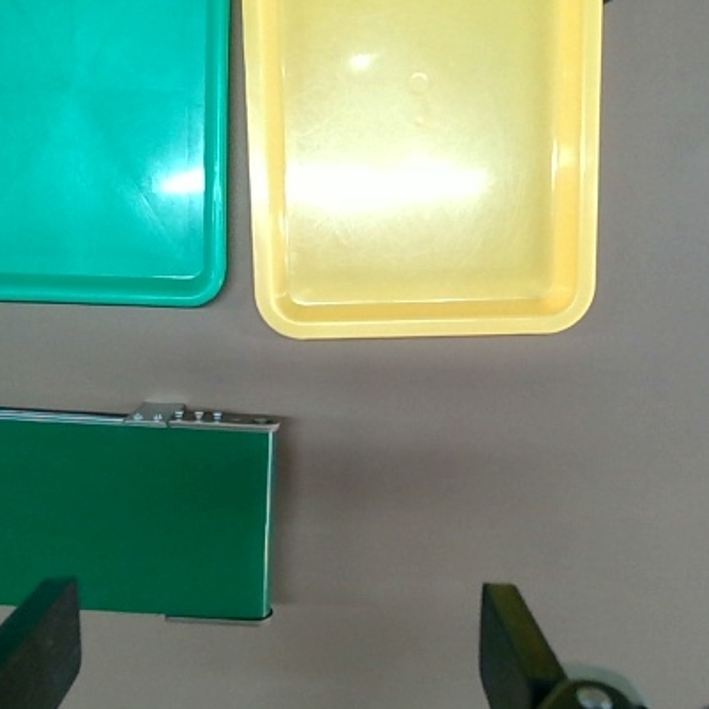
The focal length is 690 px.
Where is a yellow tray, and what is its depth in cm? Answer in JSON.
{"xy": [423, 57], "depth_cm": 53.4}
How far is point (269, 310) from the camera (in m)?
0.538
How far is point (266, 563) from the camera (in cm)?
52.7
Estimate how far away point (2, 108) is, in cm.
54.5
